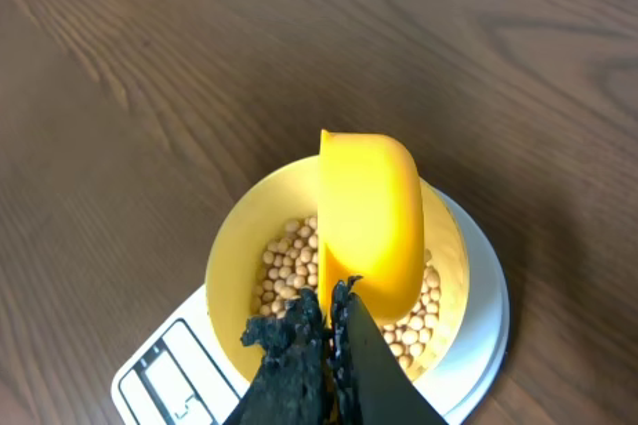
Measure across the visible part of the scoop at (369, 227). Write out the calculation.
Physical size ≈ 2.9 cm
Edges: (321, 227), (423, 227)
Apparent size = 423 - 321 = 102 px
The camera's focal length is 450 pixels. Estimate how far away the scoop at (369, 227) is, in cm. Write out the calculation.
Depth = focal length · physical size / apparent size = 450 · 2.9 / 102 = 12.8 cm
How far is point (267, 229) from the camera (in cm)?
24.5
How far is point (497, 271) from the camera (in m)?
0.228
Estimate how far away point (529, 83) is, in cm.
32.4
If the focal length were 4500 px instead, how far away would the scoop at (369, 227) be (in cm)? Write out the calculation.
Depth = focal length · physical size / apparent size = 4500 · 2.9 / 102 = 127.9 cm
